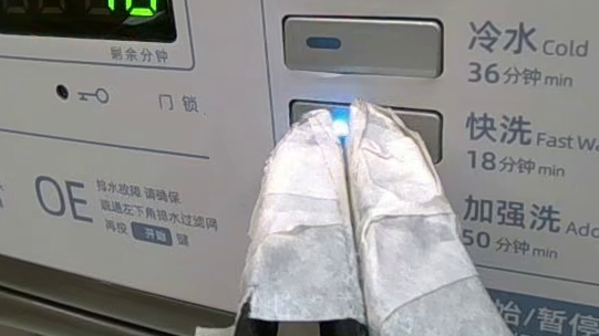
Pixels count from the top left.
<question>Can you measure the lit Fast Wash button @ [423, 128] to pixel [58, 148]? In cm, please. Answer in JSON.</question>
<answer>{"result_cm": 9.4}</answer>
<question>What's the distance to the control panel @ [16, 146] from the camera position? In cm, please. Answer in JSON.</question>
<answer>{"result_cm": 18.3}</answer>
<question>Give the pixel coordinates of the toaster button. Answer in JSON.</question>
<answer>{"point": null}</answer>
